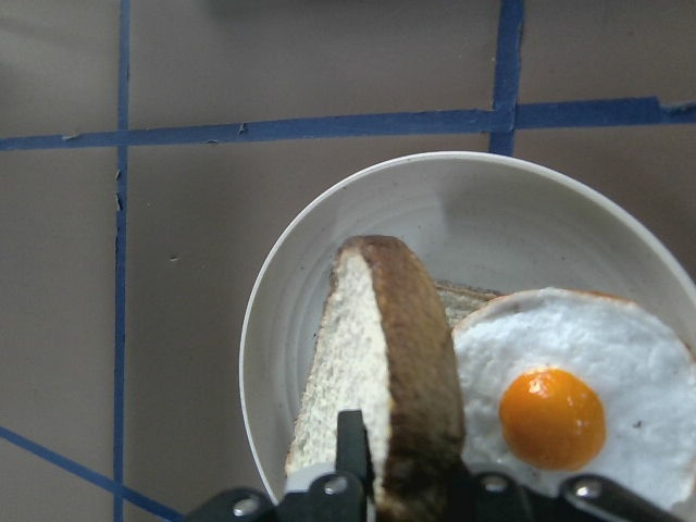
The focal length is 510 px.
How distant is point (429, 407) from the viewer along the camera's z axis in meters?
0.117

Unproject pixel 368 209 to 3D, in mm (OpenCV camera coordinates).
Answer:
(8, -23, 220)

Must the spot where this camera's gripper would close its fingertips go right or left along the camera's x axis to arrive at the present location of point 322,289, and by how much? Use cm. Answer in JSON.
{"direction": "left", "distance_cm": 2.5}

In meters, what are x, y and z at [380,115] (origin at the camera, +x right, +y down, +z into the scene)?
(0.014, -0.067, 0.233)

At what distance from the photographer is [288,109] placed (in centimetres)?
25.9

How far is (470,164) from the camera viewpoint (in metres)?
0.186

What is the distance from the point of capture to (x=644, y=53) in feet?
0.589

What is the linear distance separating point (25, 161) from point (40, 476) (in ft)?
0.811

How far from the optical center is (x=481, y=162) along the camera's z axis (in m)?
0.182

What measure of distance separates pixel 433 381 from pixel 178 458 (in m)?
0.251

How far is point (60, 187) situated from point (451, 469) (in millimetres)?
352

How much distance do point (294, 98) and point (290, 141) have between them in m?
0.022

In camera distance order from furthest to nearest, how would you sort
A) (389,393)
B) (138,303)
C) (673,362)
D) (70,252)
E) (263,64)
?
(70,252), (138,303), (263,64), (673,362), (389,393)

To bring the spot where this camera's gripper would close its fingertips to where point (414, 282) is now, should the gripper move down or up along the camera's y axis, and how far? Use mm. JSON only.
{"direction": "up", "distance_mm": 52}

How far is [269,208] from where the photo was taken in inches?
10.57

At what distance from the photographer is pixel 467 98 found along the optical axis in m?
0.213

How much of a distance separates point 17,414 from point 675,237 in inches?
18.47

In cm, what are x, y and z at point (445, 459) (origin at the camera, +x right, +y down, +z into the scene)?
(2.2, 4.5, 11.5)

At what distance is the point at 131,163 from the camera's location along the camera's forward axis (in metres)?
0.322

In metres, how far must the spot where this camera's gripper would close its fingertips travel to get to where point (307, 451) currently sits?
0.055

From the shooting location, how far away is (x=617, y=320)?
6.49 inches

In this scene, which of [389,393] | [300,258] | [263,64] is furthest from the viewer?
[263,64]

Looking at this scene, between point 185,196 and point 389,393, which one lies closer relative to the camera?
point 389,393

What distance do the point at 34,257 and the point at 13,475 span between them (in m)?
0.190

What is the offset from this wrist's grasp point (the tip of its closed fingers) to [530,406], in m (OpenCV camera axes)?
(0.049, -0.008, 0.012)

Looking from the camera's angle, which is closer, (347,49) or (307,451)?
(307,451)
